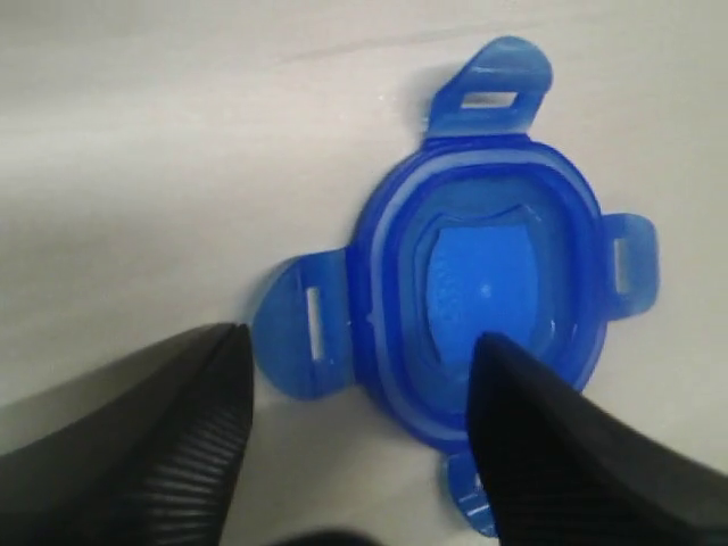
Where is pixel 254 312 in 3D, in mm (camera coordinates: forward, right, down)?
(122, -23, 14)

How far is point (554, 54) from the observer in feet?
0.504

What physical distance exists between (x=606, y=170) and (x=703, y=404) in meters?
0.088

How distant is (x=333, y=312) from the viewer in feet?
0.421

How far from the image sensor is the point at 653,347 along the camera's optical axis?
0.175 m

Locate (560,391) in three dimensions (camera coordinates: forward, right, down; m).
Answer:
(0.094, 0.033, 0.024)

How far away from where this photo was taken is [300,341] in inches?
4.93

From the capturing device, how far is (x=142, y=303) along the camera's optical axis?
112 millimetres

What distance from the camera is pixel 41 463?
0.069 metres

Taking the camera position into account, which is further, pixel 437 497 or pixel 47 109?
pixel 437 497

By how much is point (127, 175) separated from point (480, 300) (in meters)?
0.089

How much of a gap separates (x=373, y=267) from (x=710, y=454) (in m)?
0.145

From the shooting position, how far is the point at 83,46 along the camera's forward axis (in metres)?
0.105

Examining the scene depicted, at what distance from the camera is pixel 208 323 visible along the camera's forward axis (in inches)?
4.66

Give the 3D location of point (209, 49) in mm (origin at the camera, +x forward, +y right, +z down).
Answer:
(115, -31, -40)

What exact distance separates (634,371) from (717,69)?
0.332ft

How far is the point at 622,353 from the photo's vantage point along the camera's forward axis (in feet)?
0.557

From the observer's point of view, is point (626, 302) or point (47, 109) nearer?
point (47, 109)

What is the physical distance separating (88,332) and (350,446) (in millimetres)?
65

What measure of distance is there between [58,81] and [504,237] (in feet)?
0.350
